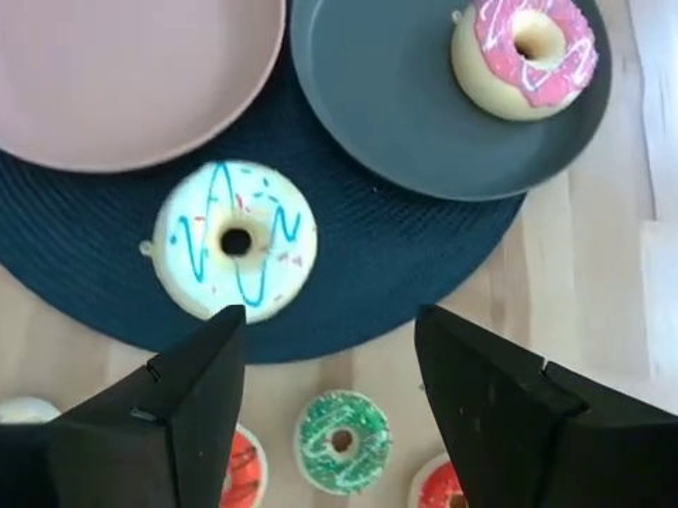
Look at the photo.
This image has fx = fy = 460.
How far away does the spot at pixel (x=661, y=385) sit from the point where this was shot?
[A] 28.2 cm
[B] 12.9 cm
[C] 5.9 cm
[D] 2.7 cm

[A]

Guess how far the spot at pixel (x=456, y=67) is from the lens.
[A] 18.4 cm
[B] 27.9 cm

[B]

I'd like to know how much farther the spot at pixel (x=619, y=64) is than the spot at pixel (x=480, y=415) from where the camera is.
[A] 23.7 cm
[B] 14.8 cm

[A]

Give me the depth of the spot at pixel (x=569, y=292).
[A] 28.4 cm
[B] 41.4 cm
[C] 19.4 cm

[A]

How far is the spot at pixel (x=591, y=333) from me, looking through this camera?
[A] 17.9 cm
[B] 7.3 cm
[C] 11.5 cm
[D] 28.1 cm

[D]

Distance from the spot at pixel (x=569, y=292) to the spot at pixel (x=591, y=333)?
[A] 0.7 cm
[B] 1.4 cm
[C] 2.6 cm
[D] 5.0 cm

[C]

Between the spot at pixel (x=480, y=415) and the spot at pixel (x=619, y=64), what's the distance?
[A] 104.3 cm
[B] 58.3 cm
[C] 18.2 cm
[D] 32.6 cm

[D]

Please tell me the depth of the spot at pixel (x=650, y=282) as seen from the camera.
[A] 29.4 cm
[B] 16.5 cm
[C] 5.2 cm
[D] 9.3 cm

[A]

